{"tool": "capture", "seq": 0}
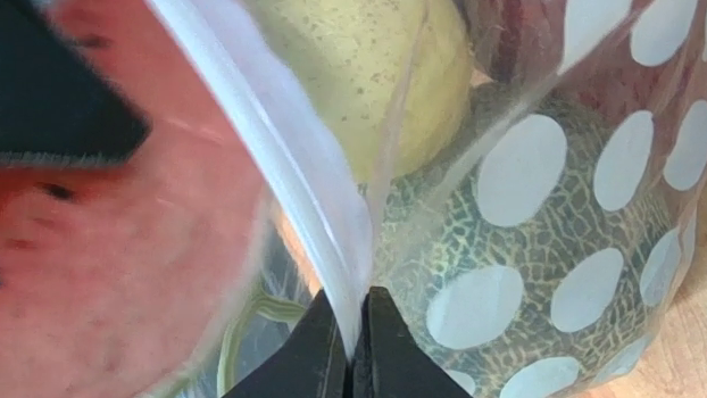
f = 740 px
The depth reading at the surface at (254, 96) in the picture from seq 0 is 11.7 centimeters.
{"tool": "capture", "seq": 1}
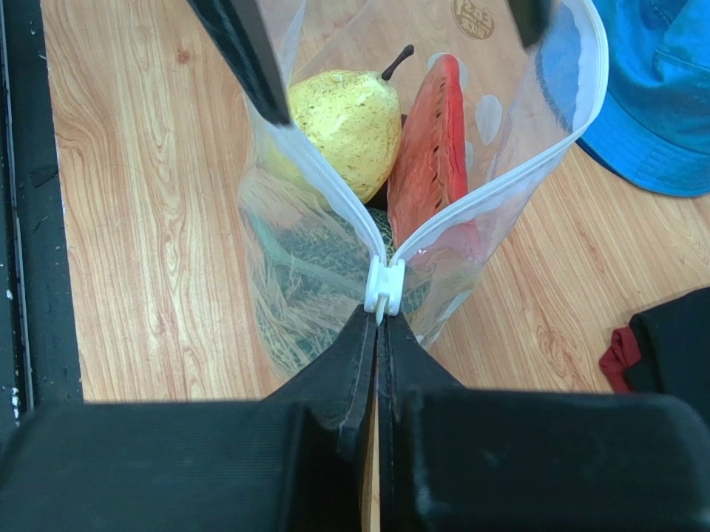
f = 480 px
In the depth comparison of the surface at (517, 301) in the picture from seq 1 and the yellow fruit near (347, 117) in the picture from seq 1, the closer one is the yellow fruit near (347, 117) in the picture from seq 1.
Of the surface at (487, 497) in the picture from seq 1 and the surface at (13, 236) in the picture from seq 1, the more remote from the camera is the surface at (13, 236) in the picture from seq 1.
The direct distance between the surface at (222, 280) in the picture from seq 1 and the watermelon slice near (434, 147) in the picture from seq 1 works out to 22.2 centimeters.
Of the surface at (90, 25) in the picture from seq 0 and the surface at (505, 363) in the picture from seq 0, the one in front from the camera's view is the surface at (90, 25) in the picture from seq 0.
